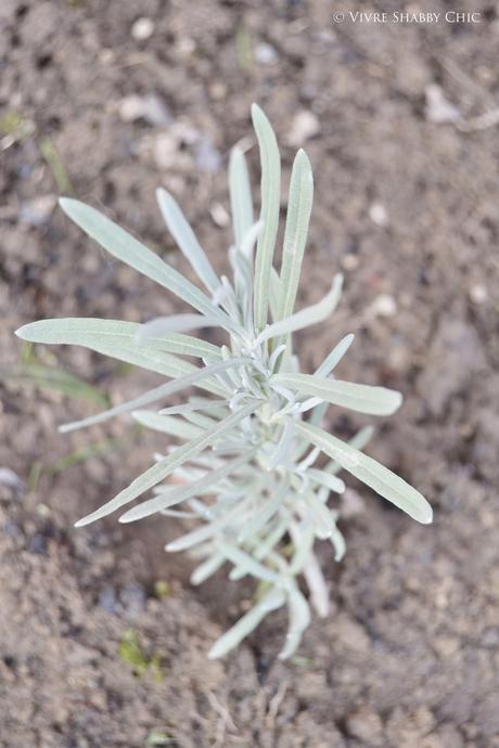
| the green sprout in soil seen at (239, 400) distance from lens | 23.9 cm |
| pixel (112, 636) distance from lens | 31.5 cm |
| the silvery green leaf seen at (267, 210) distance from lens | 22.5 cm |
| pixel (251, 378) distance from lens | 23.7 cm |
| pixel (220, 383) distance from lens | 24.6 cm |
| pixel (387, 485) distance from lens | 21.8 cm |
